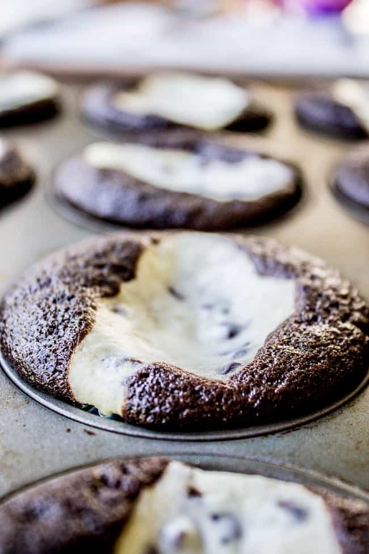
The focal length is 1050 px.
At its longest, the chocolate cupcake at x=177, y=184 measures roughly 0.067 m.
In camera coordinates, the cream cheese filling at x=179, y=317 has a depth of 0.240 m.
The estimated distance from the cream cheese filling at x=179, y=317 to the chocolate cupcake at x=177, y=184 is 0.062 m.
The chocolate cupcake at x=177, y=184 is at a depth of 0.291 m.
